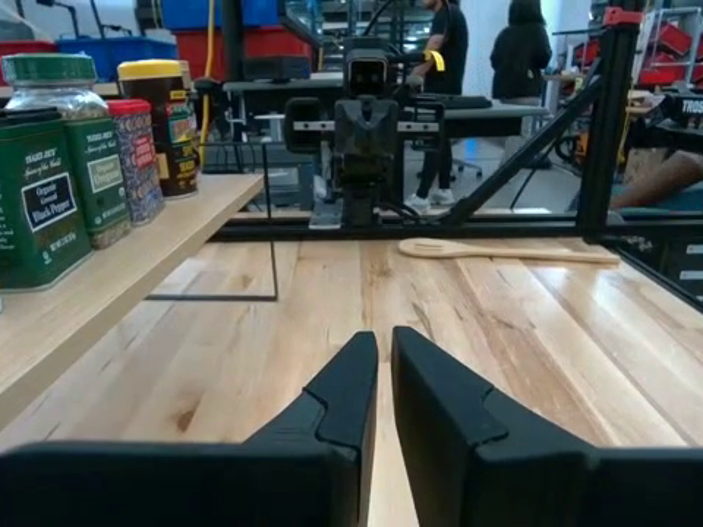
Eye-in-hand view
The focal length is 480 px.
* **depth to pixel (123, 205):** 0.317 m
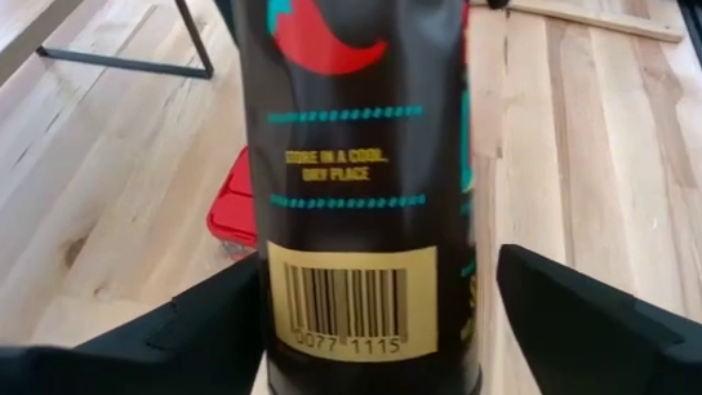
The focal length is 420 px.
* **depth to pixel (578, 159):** 0.345 m
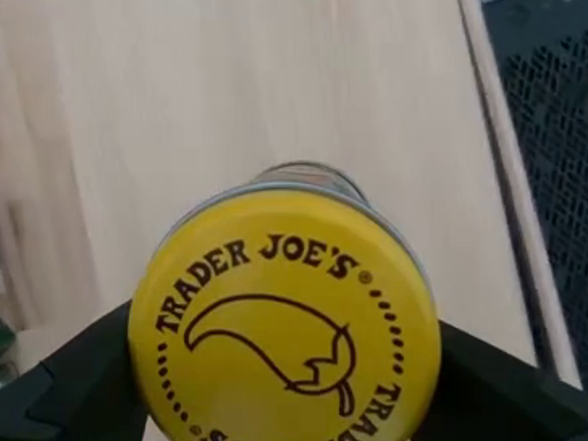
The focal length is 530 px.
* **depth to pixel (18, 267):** 0.371 m
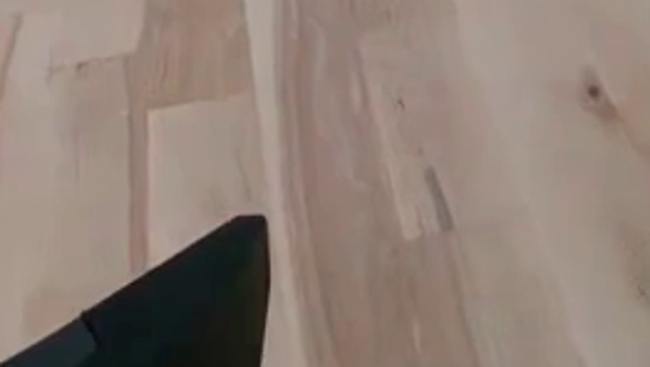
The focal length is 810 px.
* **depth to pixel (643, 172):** 0.277 m
